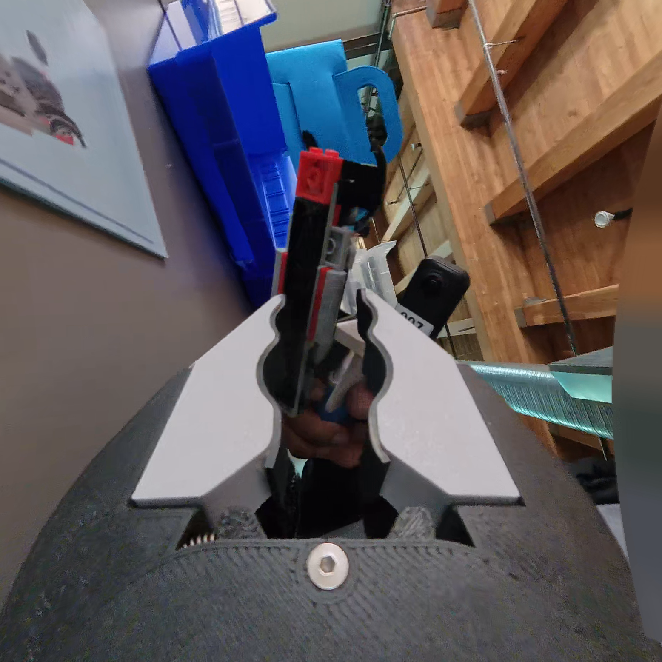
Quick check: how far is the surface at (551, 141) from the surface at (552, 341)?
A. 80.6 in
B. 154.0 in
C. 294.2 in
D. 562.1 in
A.
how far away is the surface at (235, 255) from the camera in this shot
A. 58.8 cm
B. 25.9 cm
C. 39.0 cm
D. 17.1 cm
C.
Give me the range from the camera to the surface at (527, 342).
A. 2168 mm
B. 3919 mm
B.
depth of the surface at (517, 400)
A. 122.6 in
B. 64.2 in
A.
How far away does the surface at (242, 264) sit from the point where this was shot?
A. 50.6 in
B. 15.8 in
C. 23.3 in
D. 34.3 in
B.
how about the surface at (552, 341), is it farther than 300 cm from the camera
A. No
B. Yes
B.
